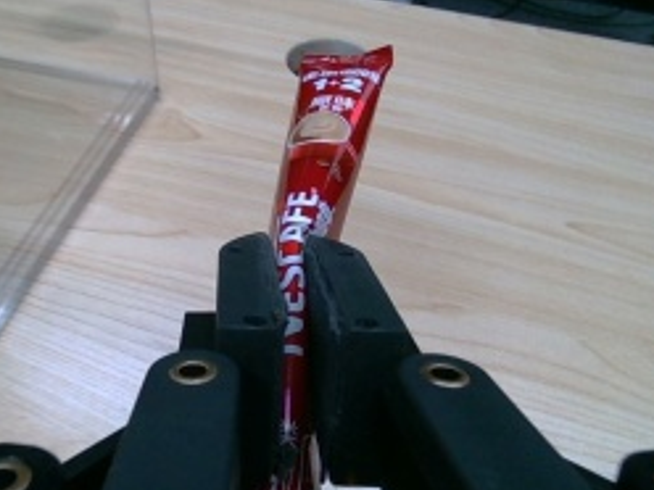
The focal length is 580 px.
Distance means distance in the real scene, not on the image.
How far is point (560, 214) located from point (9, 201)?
0.230 m

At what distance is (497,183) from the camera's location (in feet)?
0.926

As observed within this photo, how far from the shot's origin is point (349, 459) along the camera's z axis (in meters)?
0.080

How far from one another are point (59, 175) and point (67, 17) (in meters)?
0.060

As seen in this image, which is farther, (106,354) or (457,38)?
(457,38)

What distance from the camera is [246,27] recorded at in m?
0.351

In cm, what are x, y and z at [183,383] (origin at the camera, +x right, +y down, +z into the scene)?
(-1.7, 1.7, 6.7)

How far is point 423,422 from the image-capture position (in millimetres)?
66

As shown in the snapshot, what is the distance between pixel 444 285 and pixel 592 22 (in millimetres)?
1745

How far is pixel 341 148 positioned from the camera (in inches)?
5.06

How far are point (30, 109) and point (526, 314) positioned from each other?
19.9cm

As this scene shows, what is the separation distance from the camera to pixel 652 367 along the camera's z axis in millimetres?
225

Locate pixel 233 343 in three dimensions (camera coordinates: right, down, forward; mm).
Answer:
(-13, 13, 75)

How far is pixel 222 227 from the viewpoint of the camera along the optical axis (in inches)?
9.54

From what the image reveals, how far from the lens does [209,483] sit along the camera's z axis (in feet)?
0.173

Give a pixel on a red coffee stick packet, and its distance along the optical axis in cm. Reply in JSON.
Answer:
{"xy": [333, 148], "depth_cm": 12.8}

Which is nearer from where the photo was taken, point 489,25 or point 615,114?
point 615,114

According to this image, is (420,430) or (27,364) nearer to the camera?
(420,430)
